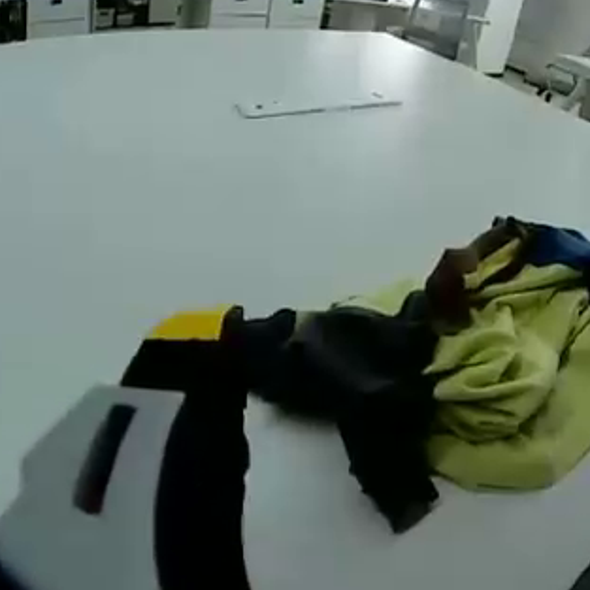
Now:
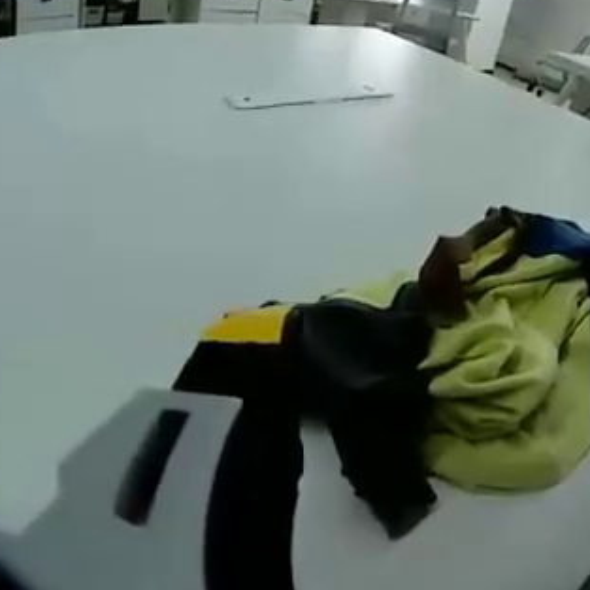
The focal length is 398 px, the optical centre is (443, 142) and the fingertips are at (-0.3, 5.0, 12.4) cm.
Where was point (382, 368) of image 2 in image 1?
[391, 373]
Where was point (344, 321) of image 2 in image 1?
[355, 329]
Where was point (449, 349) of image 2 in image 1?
[452, 356]
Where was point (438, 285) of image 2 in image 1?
[444, 294]
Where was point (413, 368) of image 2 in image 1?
[419, 373]
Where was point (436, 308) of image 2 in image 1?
[441, 315]
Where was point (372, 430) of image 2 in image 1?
[380, 431]
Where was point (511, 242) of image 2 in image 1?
[516, 252]
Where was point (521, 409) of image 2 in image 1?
[520, 413]
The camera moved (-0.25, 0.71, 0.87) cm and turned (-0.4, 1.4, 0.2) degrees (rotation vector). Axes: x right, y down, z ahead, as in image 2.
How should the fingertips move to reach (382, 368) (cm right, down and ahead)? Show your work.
In image 1: (391, 373)
Lens distortion: too large to triangulate
Estimated depth ≈ 16.7 cm
Right of the camera ≈ -2.9 cm
Down from the camera ≈ 10.8 cm
Offset = (right, down, depth) − fingertips = (-2.9, 10.8, 16.7) − (-0.3, 5.0, 12.4) = (-2.6, 5.8, 4.3) cm
Would the fingertips close on that exact spot? no
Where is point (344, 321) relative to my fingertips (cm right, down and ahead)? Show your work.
In image 1: (355, 329)
Lens distortion: too large to triangulate
Estimated depth ≈ 18.7 cm
Right of the camera ≈ -5.2 cm
Down from the camera ≈ 9.3 cm
Offset = (right, down, depth) − fingertips = (-5.2, 9.3, 18.7) − (-0.3, 5.0, 12.4) = (-4.9, 4.3, 6.3) cm
Would the fingertips close on that exact spot? no
